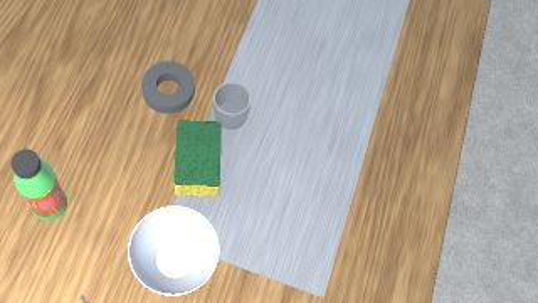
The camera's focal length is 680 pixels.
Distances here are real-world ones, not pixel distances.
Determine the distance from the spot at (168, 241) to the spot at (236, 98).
about 0.209 m
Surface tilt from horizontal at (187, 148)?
about 0 degrees
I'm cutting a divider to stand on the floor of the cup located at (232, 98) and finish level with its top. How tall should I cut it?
about 0.046 m
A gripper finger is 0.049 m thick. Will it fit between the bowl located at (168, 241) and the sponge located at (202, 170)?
no
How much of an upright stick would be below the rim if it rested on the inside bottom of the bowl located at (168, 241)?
about 0.043 m
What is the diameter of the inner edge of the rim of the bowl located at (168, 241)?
about 0.101 m
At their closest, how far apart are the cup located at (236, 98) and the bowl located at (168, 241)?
about 0.130 m
